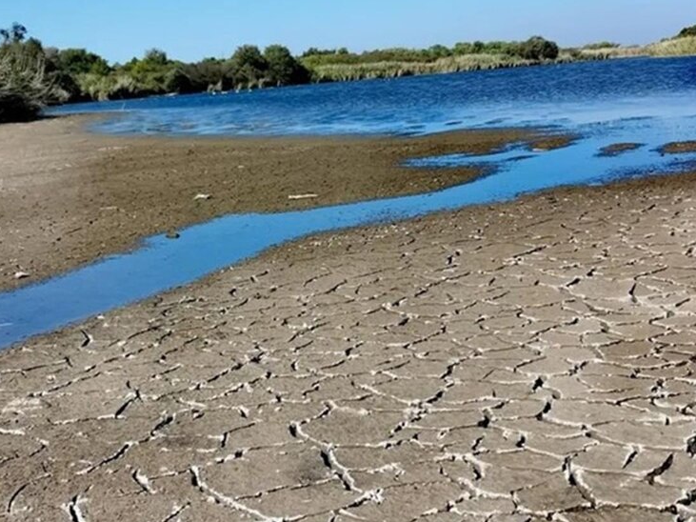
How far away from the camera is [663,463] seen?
316 cm

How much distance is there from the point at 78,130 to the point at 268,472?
69.1 ft

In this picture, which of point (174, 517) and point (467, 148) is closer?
point (174, 517)

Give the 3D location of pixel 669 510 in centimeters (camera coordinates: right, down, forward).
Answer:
(96, 74, 285)

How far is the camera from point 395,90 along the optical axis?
147 ft

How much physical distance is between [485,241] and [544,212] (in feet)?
4.31

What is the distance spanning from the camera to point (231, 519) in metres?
2.83

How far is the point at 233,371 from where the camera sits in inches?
166

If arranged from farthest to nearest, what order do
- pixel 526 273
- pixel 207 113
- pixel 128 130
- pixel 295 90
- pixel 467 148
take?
pixel 295 90
pixel 207 113
pixel 128 130
pixel 467 148
pixel 526 273

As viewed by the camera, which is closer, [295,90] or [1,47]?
[1,47]

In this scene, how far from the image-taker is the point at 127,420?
12.0ft

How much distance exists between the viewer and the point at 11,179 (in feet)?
39.6

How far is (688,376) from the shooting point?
395cm

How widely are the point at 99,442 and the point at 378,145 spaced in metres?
12.5

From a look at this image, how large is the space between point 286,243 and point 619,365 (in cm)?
370

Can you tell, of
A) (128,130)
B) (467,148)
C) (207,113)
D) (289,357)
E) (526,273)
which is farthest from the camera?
(207,113)

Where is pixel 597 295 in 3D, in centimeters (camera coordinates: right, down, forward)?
(139, 19, 524)

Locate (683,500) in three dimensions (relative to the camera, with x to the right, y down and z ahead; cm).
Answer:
(101, 73, 290)

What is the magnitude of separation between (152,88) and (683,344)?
63892 millimetres

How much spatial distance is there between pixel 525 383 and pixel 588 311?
1.18m

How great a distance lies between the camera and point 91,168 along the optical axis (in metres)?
13.5

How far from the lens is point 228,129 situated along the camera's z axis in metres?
22.1

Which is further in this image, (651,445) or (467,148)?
(467,148)
